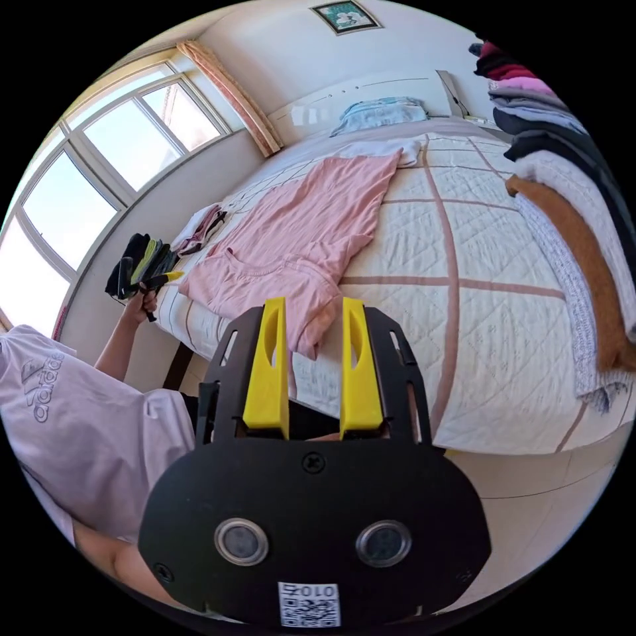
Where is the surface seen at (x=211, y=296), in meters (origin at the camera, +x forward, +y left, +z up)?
(0.324, 0.209, 0.055)

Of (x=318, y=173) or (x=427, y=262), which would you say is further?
(x=318, y=173)

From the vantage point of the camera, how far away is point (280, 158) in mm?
1059

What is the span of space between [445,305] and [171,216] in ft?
4.98

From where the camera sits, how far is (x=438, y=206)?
20.6 cm

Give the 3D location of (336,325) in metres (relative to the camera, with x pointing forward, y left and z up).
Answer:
(0.194, -0.019, -0.001)

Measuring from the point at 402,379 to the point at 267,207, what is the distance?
1.867 feet

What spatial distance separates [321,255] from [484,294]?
191mm

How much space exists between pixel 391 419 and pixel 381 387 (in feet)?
0.04

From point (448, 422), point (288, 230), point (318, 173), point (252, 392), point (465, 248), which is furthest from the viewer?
point (318, 173)

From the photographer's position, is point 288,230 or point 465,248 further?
point 288,230

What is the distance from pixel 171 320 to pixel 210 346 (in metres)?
0.26

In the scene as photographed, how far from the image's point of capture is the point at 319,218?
30.3 centimetres

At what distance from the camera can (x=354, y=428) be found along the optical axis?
5.9 centimetres

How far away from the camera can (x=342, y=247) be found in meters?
0.21

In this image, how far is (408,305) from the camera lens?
0.17m

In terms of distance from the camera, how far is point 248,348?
0.267ft

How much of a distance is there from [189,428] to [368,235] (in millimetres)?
415

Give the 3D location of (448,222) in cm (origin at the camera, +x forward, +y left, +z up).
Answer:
(18.5, -17.0, 13.4)

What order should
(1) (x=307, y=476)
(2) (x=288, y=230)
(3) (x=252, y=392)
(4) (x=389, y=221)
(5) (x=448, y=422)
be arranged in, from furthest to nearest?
(2) (x=288, y=230) > (4) (x=389, y=221) > (5) (x=448, y=422) > (3) (x=252, y=392) > (1) (x=307, y=476)

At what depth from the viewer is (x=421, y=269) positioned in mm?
174

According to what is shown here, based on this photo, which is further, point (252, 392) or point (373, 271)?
point (373, 271)

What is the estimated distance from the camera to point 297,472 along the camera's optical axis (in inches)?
1.66
